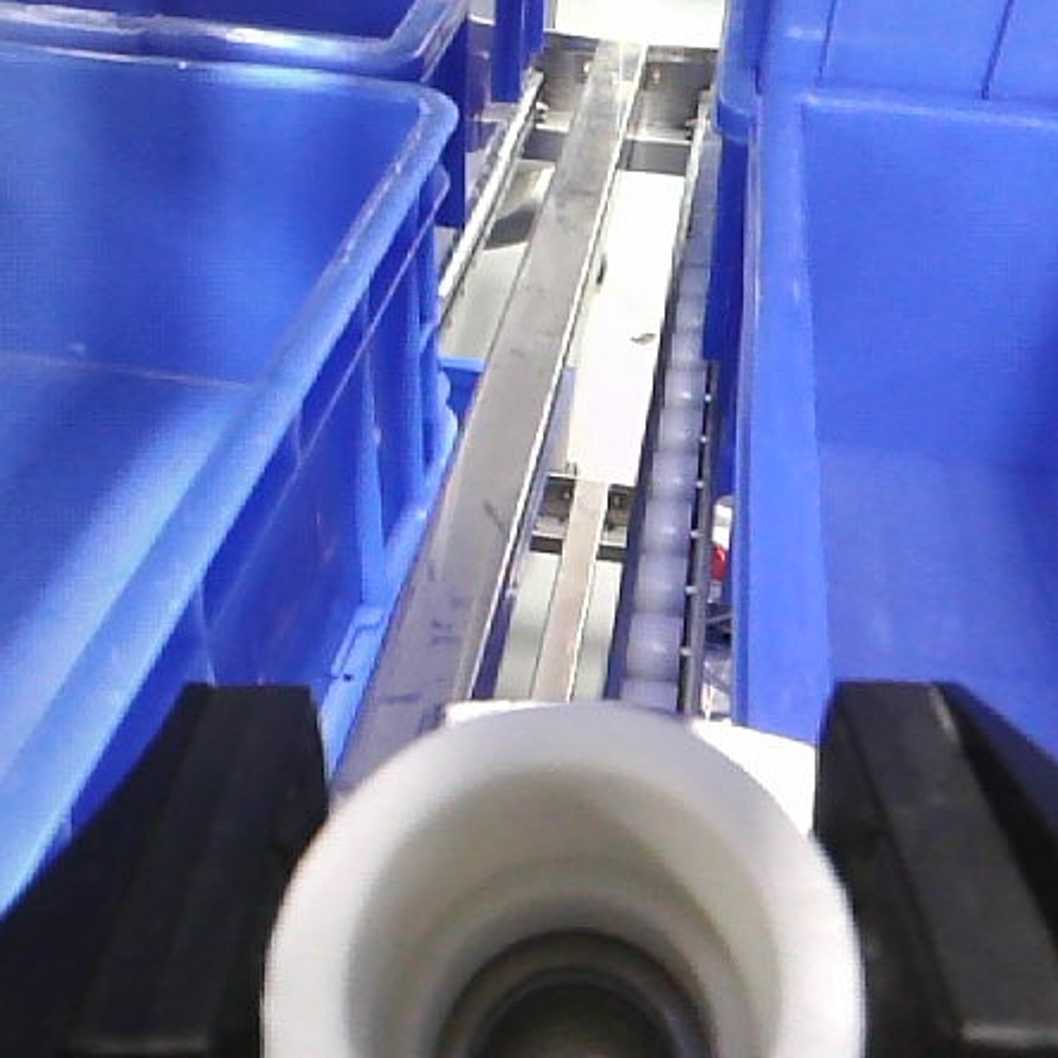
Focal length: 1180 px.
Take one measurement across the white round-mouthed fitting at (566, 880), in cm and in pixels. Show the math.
True size ~ 4.0 cm
Endpoints: (294, 880), (835, 880)
Size in pixels = 835 - 294 = 541 px
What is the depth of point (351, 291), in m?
0.376
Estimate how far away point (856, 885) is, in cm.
9.5
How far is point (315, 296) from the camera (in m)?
0.373
